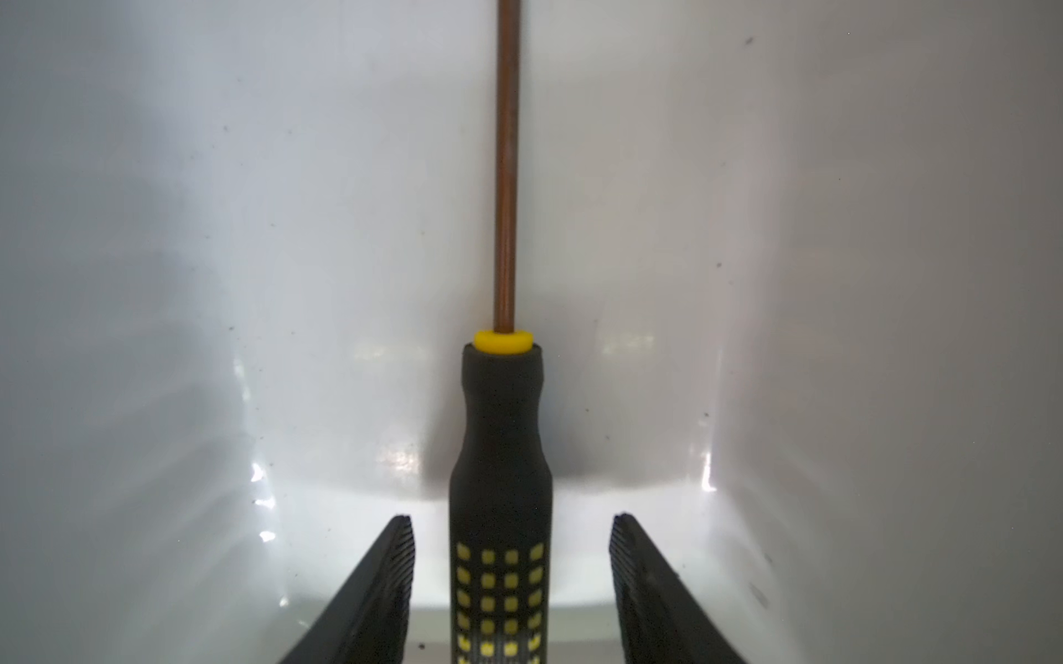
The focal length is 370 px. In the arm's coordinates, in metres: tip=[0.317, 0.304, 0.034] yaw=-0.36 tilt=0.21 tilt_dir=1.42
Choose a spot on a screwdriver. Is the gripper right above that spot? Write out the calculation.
Screwdriver: pixel (500, 437)
Where the gripper would land: (518, 536)
Offset right in the image ≈ -0.004 m
Offset up in the image ≈ 0.025 m
Image right, in the arm's axes = (cos(yaw), sin(yaw)) = (cos(-0.36), sin(-0.36)) = (0.936, -0.352)
Image up, in the arm's axes = (-sin(yaw), cos(yaw)) = (0.352, 0.936)
Move = offset right · image right + offset up · image up = -0.004 · (0.936, -0.352) + 0.025 · (0.352, 0.936) = (0.005, 0.025) m
New position = tip + move = (0.317, 0.304) + (0.005, 0.025) = (0.322, 0.329) m
Length of the move = √(0.005² + 0.025²) = 0.025 m
Lined up (within 0.02 m)? 0.025 ≥ 0.02, so no
